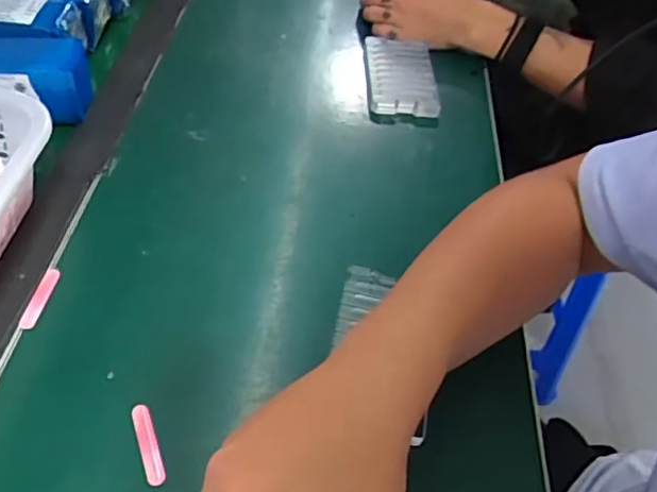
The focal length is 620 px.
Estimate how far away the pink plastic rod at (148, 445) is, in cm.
37.2
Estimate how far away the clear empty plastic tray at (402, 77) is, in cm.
65.2
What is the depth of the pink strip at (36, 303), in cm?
43.7
